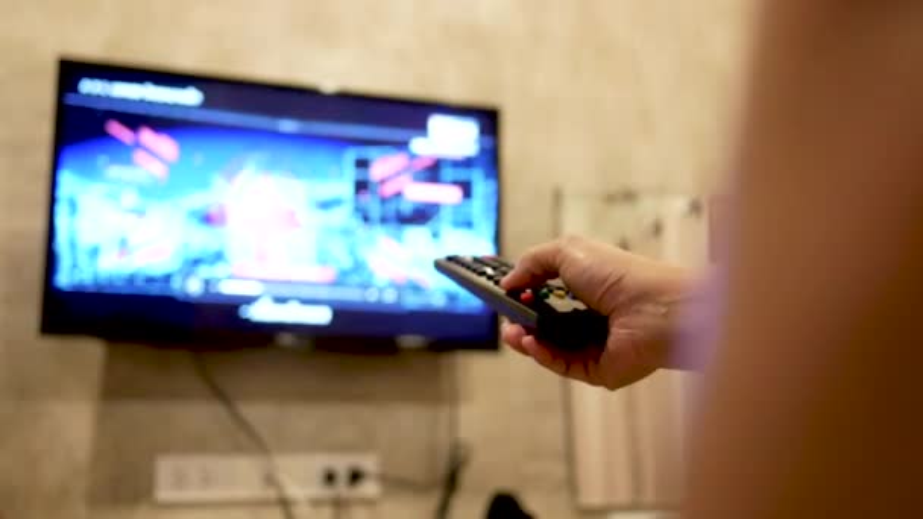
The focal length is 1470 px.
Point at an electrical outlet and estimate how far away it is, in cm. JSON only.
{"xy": [260, 477], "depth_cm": 230.2}
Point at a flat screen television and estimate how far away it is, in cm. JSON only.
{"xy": [264, 210], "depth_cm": 228.8}
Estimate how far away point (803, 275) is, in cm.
90.3
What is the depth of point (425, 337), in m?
2.339
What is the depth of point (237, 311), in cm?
224.3
